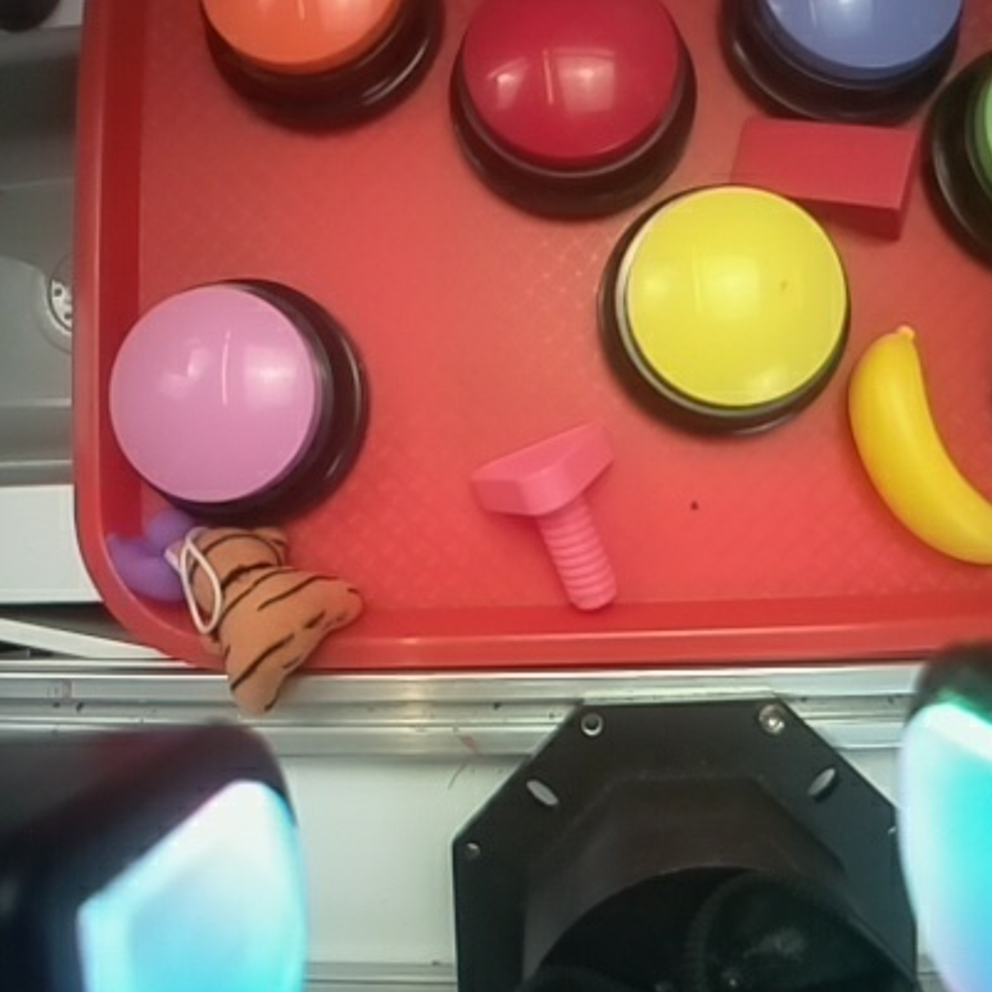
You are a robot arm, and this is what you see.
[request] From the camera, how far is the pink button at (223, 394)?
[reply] 25.5 cm
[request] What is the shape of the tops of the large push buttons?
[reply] Round and domed
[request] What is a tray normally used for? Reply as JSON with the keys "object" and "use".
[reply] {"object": "tray", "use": "holding and carrying items"}
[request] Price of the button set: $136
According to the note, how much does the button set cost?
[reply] $136
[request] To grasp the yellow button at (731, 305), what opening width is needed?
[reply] 7.9 cm
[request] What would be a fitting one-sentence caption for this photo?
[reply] Colorful dome buttons and assorted toys sit on a tray in front of a robotic gripper.
